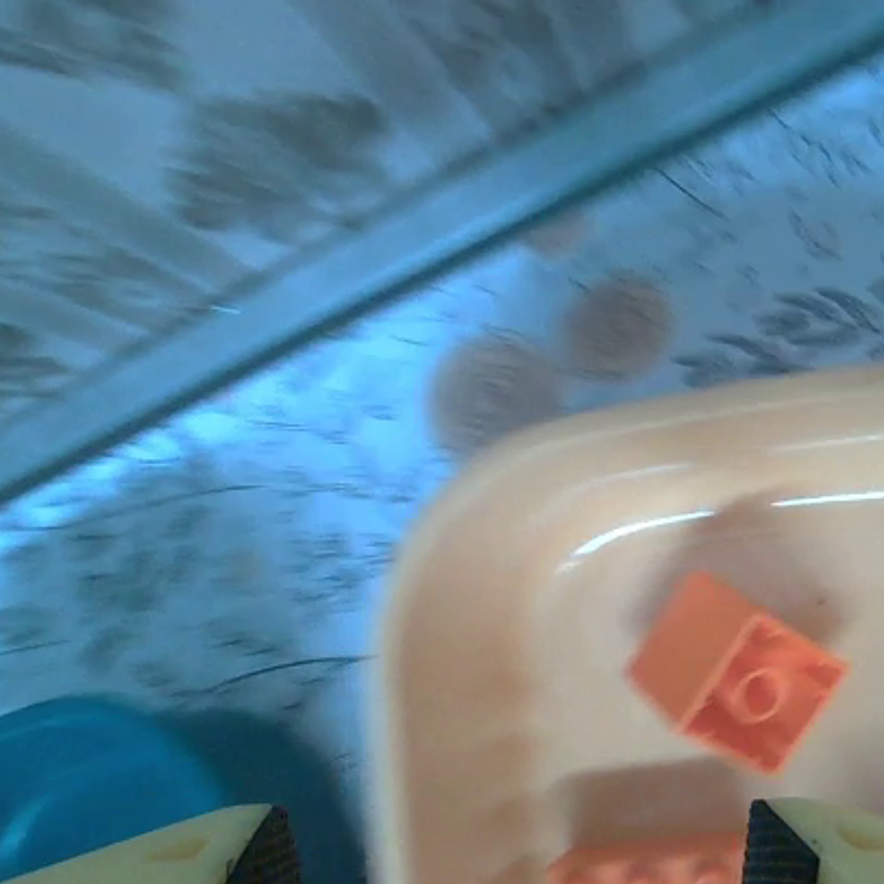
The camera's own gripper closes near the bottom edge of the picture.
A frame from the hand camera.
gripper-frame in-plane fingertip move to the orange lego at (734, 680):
0.049 m to the right; 0.040 m down
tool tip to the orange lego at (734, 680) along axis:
0.084 m
